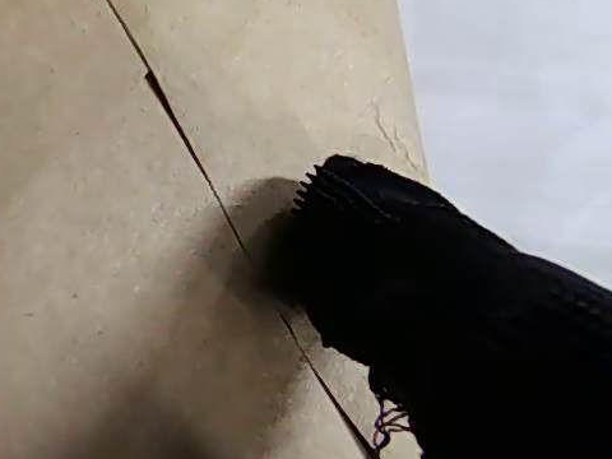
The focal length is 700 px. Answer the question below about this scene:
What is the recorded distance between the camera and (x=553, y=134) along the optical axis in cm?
59.2

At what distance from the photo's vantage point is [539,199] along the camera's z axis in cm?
57.8

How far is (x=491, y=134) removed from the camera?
1.907ft

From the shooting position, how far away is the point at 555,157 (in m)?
0.59

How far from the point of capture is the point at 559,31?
2.017ft

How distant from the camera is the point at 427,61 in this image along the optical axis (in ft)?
1.93
